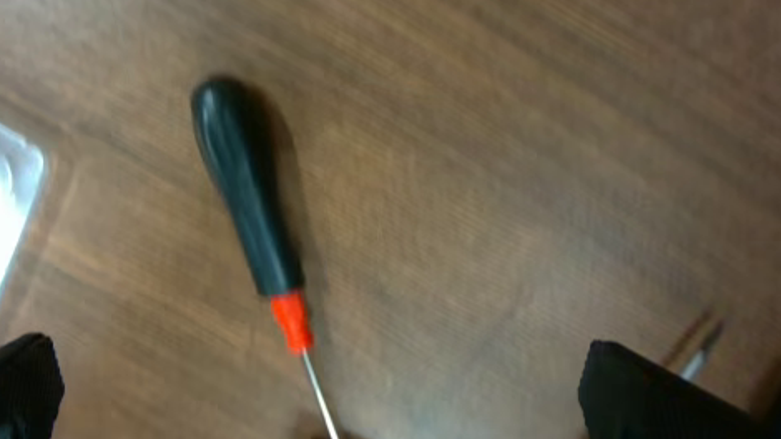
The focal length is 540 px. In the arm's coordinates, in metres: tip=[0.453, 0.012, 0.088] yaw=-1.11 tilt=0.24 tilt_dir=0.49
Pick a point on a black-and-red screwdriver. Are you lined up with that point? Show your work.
Black-and-red screwdriver: at (233, 137)
Spot straight below the gripper: (322, 211)
Offset right in the picture ≈ -0.027 m
Offset up in the picture ≈ 0.029 m
Picture right, in the arm's axes = (cos(yaw), sin(yaw)) = (cos(-1.11), sin(-1.11)) = (0.445, -0.896)
Picture up, in the arm's axes = (-sin(yaw), cos(yaw)) = (0.896, 0.445)
Move = offset right · picture right + offset up · picture up = -0.027 · (0.445, -0.896) + 0.029 · (0.896, 0.445) = (0.014, 0.037) m
New position = tip + move = (0.453, 0.012) + (0.014, 0.037) = (0.467, 0.049) m
Distance to move = √(0.014² + 0.037²) = 0.040 m
Lined up (within 0.02 m)? 0.040 ≥ 0.02, so no
